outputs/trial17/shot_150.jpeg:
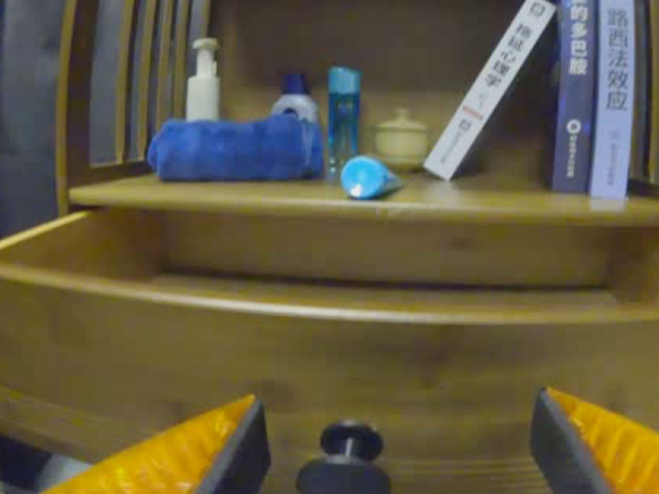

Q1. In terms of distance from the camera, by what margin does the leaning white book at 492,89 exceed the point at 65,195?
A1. Around 10.7cm.

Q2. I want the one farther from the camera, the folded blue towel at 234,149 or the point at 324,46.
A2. The point at 324,46.

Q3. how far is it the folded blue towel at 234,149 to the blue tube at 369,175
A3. Around 16.2cm.

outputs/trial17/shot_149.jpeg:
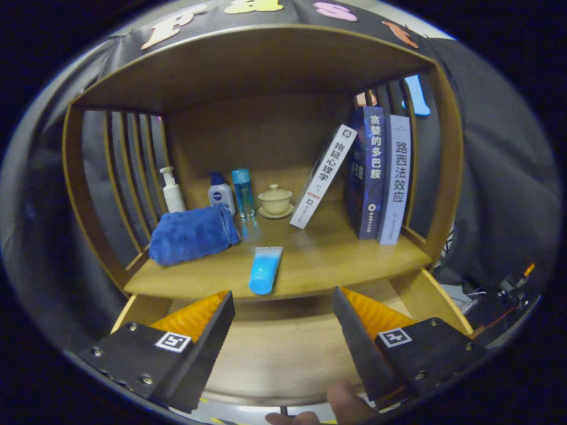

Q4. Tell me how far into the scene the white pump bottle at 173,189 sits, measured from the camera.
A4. Around 41.7cm.

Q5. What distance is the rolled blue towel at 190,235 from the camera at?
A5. Around 30.6cm.

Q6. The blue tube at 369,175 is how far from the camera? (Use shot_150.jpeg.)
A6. Around 37.1cm.

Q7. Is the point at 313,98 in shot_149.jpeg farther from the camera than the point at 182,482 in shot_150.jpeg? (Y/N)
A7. Y.

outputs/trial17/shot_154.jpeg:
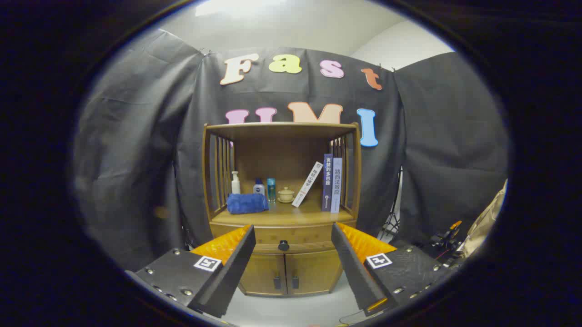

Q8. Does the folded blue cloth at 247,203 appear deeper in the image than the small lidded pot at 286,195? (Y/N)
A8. N.

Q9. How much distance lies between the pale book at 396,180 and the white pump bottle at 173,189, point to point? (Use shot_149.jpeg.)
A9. Around 47.2cm.

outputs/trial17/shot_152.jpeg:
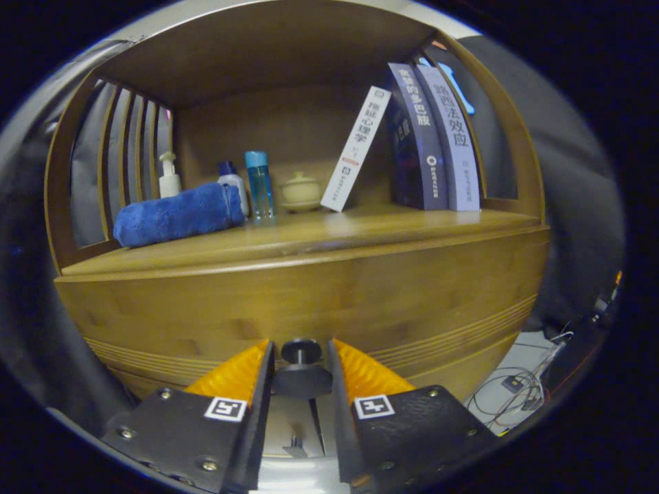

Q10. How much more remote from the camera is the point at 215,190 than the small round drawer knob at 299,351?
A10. Around 12.1cm.

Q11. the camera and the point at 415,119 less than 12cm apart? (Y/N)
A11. N.

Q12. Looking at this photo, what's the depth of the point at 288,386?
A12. Around 9.7cm.

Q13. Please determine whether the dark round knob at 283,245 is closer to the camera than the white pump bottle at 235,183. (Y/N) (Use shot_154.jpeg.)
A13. Y.

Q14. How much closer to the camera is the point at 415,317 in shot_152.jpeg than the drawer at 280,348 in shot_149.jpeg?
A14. 9.4cm.

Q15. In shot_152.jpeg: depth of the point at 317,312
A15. Around 13.5cm.

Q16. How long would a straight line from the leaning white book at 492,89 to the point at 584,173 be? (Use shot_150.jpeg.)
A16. Around 14.6cm.

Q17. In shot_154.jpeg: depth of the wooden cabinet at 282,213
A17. Around 58.6cm.

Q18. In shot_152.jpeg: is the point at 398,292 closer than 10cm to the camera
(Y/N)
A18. N.

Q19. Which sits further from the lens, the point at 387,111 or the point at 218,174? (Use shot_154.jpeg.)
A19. The point at 387,111.

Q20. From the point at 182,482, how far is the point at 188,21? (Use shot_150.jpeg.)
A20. Around 64.9cm.

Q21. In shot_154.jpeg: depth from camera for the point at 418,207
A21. Around 89.5cm.

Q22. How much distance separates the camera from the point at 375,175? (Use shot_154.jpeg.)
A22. Around 94.2cm.

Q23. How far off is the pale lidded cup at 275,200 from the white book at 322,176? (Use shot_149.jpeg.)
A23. Around 13.3cm.

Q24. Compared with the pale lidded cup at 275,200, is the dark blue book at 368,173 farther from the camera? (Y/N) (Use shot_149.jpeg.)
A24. N.

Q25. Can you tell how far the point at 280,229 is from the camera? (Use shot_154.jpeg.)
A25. Around 46.5cm.

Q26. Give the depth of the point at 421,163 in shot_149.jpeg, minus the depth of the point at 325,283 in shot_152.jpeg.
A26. 46.9cm.

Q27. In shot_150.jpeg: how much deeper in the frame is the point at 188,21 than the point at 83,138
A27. Around 18.1cm.

